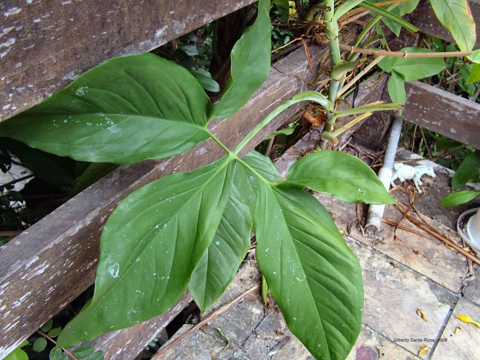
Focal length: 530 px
How far do you reckon the brown twig at (401, 53) is from the white toy horse figurine at (411, 173)?
[A] 495 mm
[B] 895 mm
Answer:
A
So how far is pixel (380, 116) from the green plant stem at (276, 112)?
[A] 374 mm
[B] 639 mm
[C] 219 mm
Answer:
B
Which is the more faraway one, the brown twig at (401, 53) or pixel (380, 116)?
[A] the brown twig at (401, 53)
[B] pixel (380, 116)
Answer:
B
Depth-wise, which is further back, the green plant stem at (276, 112) or the white toy horse figurine?
[A] the white toy horse figurine
[B] the green plant stem
Answer:
A
which is nearer, pixel (61, 95) or pixel (247, 84)
[A] pixel (247, 84)
[B] pixel (61, 95)
Answer:
B
Give me the range from the camera to pixel (109, 31).
[A] 578 mm
[B] 331 mm
Answer:
A
